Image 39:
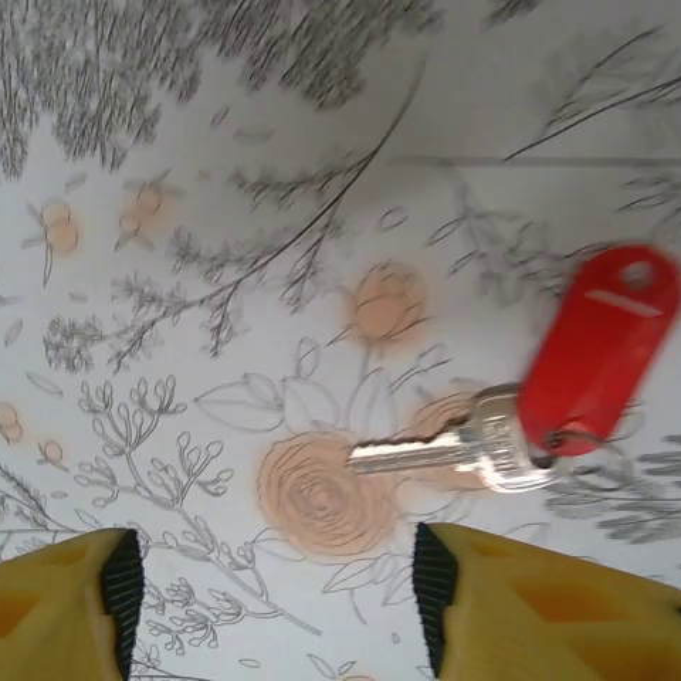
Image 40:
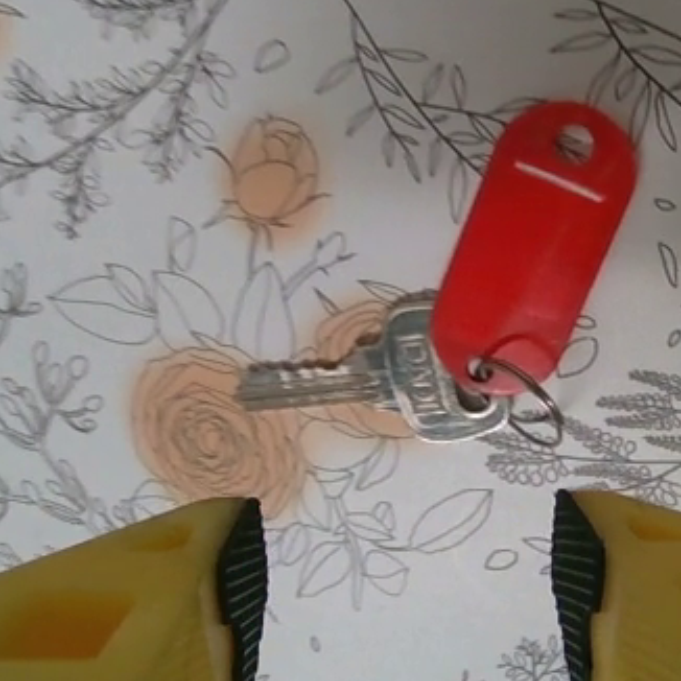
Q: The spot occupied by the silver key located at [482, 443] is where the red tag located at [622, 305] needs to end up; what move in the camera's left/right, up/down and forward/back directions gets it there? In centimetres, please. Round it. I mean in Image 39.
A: left: 2cm, then down: 3cm, then forward: 2cm
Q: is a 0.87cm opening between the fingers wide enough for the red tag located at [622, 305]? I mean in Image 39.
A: no
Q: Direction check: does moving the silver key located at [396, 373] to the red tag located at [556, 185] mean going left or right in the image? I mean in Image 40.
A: right
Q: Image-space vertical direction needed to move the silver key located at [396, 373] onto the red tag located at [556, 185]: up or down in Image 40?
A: up
